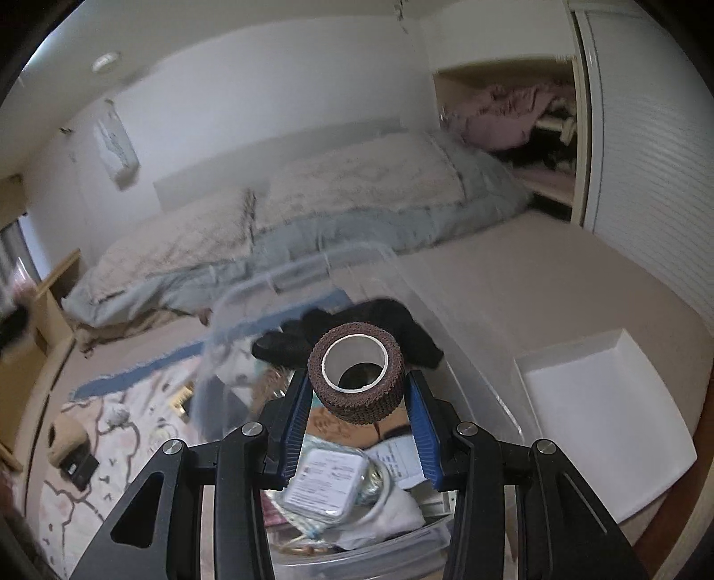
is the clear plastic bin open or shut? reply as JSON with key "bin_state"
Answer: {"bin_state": "open"}
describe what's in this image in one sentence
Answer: A black gripper holds a roll of brown tape above a clear plastic bin of assorted items on a bed, with pillows behind and a white tray to the right.
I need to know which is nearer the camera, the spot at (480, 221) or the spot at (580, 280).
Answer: Looks like the spot at (580, 280).
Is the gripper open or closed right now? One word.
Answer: Closed
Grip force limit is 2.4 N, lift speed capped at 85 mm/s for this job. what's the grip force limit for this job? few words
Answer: 2.4 N
